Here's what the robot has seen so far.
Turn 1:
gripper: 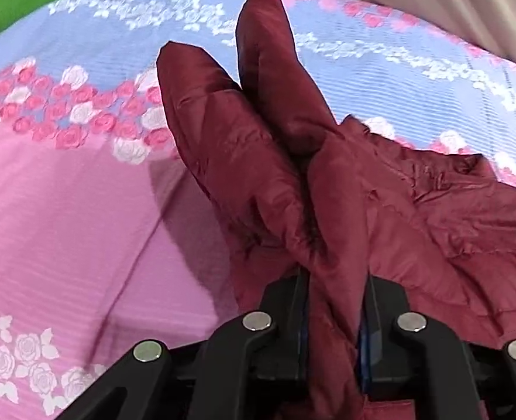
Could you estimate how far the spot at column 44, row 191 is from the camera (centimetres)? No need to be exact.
Close to 29 cm.
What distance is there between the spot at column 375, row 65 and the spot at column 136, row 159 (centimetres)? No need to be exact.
Around 34 cm.
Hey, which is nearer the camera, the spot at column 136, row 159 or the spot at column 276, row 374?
The spot at column 276, row 374 is closer.
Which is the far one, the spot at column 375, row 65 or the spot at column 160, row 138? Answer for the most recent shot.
The spot at column 375, row 65, I'd say.
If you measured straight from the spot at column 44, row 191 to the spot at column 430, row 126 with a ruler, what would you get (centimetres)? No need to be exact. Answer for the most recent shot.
46 cm
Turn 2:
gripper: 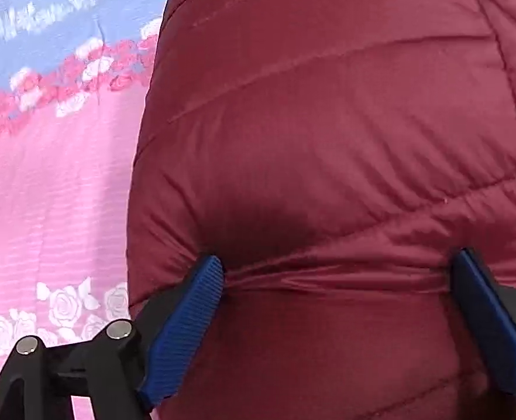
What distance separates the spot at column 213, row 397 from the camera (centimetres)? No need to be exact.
The depth is 10 cm.
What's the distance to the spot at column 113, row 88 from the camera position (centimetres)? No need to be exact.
That's 31 cm.
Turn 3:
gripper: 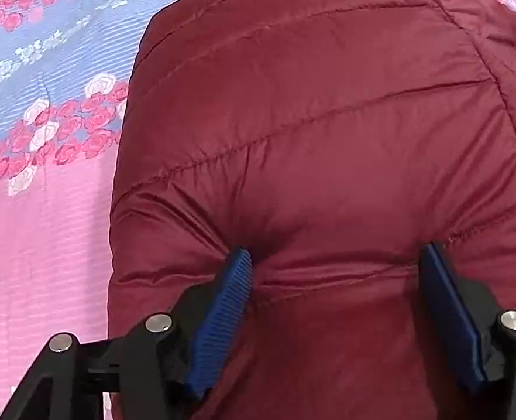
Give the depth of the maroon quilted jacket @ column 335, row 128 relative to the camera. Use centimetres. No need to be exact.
The camera is 13 cm from the maroon quilted jacket @ column 335, row 128.
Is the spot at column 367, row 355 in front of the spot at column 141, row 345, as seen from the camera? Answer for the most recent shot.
Nope
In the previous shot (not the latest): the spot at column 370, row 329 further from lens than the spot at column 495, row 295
Yep
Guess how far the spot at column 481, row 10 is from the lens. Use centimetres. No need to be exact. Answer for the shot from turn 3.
Roughly 14 cm from the viewpoint.
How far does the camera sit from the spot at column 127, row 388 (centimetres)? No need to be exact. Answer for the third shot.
That's 6 cm.
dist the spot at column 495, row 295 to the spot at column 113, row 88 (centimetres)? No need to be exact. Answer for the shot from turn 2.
Best guess: 33 cm.
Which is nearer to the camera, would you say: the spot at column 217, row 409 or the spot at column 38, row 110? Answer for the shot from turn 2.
The spot at column 217, row 409 is in front.
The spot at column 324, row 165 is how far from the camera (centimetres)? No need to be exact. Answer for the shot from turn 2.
The spot at column 324, row 165 sits about 11 cm away.
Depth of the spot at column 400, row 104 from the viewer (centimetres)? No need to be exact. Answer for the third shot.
Approximately 12 cm.
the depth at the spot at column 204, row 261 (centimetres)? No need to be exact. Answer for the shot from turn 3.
Around 13 cm.
